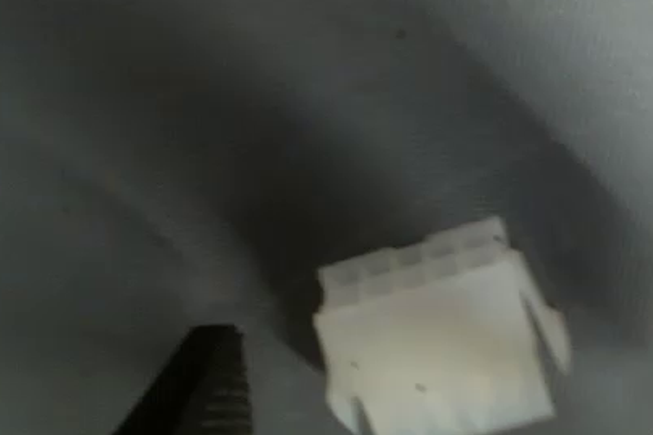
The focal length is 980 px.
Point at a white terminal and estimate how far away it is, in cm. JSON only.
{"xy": [424, 329], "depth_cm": 12.1}
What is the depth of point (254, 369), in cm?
13.5
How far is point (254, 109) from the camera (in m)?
0.118
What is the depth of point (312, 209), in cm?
12.4
